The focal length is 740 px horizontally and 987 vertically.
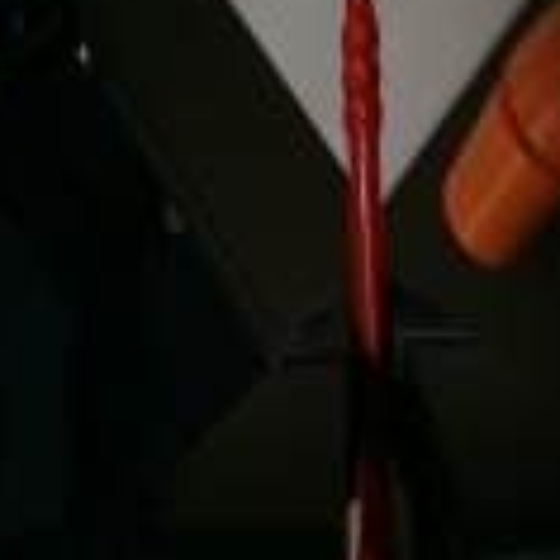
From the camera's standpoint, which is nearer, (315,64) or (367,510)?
(367,510)

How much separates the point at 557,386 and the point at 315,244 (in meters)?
0.125

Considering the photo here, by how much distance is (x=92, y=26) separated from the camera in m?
0.397

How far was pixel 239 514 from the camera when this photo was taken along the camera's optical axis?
0.077 meters

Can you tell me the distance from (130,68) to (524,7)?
8.88 inches

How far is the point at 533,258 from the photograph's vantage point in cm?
27.1

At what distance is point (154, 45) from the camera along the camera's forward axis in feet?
1.207

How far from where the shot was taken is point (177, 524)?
76mm

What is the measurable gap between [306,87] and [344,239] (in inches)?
2.33

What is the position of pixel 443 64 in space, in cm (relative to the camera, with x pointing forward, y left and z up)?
(26.1, -5.9, 5.8)

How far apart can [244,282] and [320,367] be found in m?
0.311

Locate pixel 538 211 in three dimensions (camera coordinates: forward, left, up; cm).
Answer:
(22.7, -8.1, 1.6)

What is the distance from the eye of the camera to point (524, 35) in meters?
0.234

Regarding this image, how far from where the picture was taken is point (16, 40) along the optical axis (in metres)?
0.404

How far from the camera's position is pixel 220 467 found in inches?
3.34

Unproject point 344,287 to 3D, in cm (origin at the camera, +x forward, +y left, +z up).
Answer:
(35.9, -3.1, -0.2)

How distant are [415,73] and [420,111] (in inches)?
0.47

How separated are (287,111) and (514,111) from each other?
0.445 feet

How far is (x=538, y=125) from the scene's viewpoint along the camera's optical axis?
0.206 m
